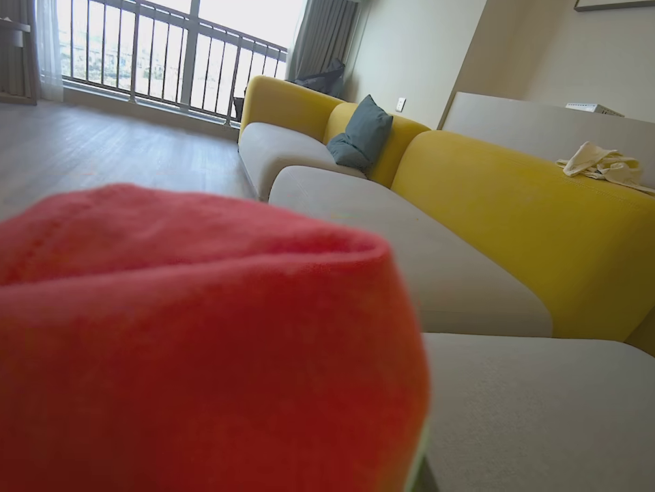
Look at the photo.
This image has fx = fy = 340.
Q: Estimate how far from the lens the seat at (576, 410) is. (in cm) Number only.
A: 45.8
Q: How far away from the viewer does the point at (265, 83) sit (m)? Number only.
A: 2.450
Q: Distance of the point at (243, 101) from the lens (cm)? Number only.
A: 279.7
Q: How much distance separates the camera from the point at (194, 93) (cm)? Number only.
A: 314.6
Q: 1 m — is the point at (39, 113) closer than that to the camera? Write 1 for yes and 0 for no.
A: 0
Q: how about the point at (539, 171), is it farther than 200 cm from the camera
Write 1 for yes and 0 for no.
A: 0
